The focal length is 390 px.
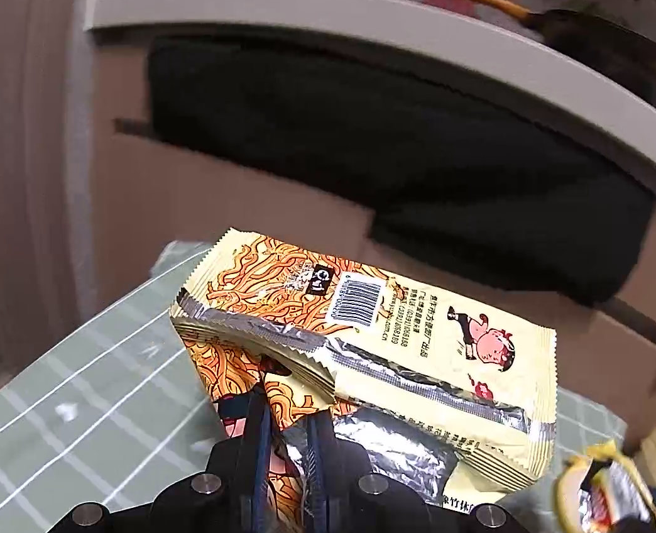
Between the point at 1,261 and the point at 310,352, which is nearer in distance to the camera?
the point at 310,352

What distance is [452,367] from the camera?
5.69 inches

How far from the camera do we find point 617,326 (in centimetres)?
37.6

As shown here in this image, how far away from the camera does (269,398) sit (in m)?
0.122

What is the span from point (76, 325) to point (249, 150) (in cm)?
53.2

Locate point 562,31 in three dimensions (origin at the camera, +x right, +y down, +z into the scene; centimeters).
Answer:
(38.6, -38.5, 45.2)

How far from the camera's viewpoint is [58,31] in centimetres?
39.5

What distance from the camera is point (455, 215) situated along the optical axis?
1.305 ft

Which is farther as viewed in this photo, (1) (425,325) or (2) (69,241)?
(2) (69,241)

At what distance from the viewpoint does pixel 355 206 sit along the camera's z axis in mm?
452

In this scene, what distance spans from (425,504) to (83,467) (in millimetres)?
230

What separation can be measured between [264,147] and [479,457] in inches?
16.13

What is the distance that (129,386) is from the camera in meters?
0.261

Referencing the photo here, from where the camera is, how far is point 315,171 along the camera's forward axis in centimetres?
44.0

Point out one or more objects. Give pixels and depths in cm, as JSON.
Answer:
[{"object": "noodle wrapper", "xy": [367, 347], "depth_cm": 14.1}]

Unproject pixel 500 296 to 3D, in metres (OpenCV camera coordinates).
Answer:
(0.204, 0.031, 0.424)

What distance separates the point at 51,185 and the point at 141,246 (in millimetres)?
196

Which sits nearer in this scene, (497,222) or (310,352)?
(310,352)
